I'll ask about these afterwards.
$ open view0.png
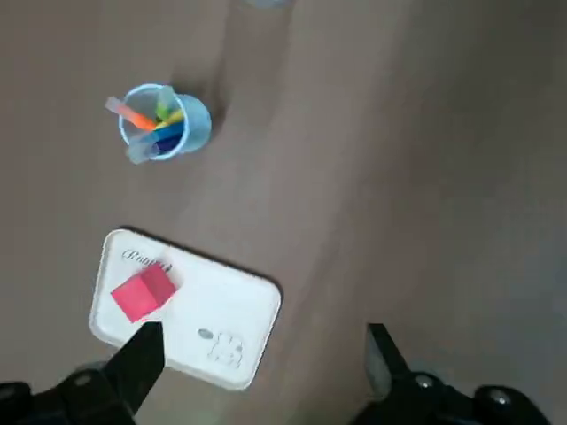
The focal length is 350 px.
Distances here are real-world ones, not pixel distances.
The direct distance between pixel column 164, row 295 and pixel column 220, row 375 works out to nineteen centimetres.
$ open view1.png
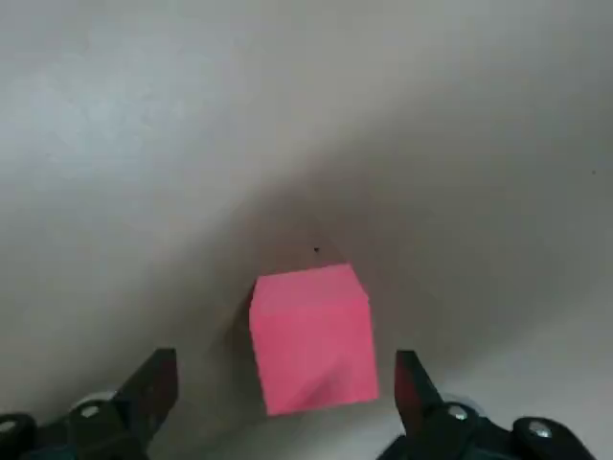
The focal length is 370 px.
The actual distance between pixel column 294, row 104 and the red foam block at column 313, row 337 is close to thirteen centimetres.
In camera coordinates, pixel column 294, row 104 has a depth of twenty-two centimetres.
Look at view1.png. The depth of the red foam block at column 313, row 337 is nineteen centimetres.
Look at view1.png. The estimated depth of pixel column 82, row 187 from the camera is twenty-two centimetres.
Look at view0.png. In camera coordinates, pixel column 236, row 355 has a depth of fifty-nine centimetres.
